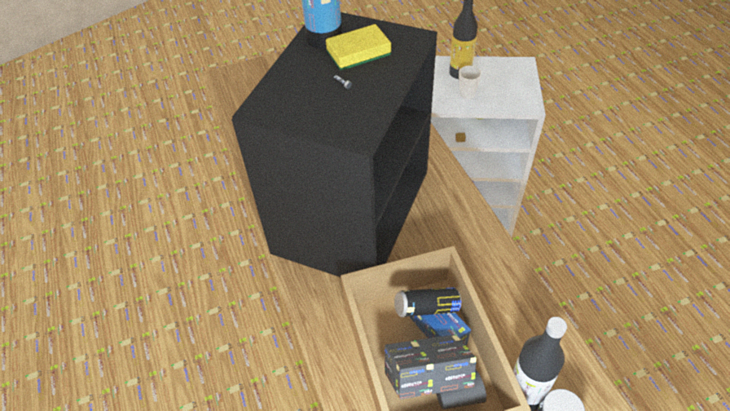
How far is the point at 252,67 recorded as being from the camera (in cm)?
190.7

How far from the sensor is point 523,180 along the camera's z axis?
2.075 meters

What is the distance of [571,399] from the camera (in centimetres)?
108.6

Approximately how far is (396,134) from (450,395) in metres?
0.589

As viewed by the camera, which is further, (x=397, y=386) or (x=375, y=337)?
(x=375, y=337)

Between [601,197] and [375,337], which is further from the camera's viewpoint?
[601,197]

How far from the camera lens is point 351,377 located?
123.6cm

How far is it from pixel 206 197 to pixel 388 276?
1.612 m

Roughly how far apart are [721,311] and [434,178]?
4.706 ft

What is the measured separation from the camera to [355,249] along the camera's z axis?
1268 millimetres

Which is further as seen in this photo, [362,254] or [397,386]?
[362,254]

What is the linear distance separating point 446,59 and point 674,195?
1320 mm

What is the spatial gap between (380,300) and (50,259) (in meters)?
1.803

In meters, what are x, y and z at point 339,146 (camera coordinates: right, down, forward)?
(-0.046, -0.105, 1.038)

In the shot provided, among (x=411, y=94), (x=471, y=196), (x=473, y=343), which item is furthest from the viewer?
(x=471, y=196)

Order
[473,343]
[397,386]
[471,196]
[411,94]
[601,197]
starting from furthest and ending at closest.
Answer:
[601,197], [471,196], [411,94], [473,343], [397,386]

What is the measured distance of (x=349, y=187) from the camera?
110.7cm

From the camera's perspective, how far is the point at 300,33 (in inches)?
49.49

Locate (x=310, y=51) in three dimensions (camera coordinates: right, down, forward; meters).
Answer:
(-0.113, -0.320, 1.214)

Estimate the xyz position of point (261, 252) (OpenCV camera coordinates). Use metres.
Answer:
(-0.439, 0.200, 2.484)

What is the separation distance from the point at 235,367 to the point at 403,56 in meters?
1.441

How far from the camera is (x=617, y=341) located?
2176mm

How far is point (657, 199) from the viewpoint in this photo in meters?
2.588
